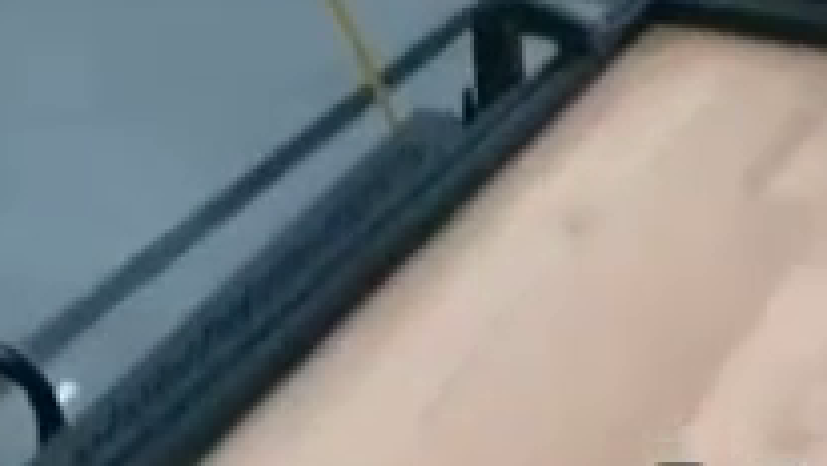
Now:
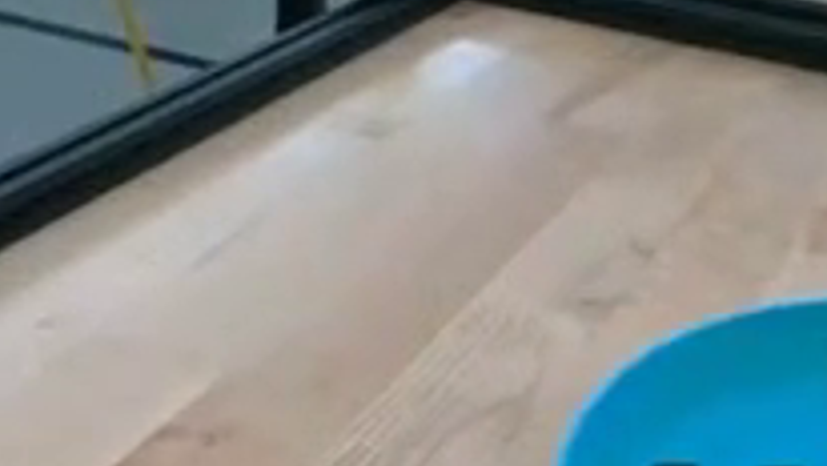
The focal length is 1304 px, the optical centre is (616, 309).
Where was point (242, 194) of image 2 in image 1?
[457, 325]
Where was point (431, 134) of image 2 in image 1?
[630, 224]
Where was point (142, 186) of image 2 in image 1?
[366, 323]
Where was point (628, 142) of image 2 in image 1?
[824, 214]
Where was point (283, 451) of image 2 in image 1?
out of view
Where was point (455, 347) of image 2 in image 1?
out of view
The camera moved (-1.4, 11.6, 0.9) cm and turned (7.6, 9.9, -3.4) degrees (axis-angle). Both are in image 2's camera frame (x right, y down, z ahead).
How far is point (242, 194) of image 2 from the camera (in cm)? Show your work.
Same point in image 1: (457, 325)
Lens distortion: small
Without the rotation = (457, 325) rotated by (-7.6, -9.9, 3.4) degrees = (212, 487)
Shift in y = 487 - 194 = 293 px
Pixels from centre = 487 - 309 = 178 px
Depth = (focal length × move down - pixels from centre × move ahead) / shift = (1304 × 11.6 - 178 × 0.9) / 293 = (15126.4 - 160.2) / 293 = 14966.2 / 293 = 51.1 cm
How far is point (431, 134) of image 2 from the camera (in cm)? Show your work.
Same point in image 1: (630, 224)
Lens distortion: small
Without the rotation = (630, 224) rotated by (-7.6, -9.9, 3.4) degrees = (403, 392)
Shift in y = 392 - 134 = 258 px
Pixels from centre = 392 - 309 = 83 px
Depth = (focal length × move down - pixels from centre × move ahead) / shift = (1304 × 11.6 - 83 × 0.9) / 258 = (15126.4 - 74.7) / 258 = 15051.7 / 258 = 58.3 cm
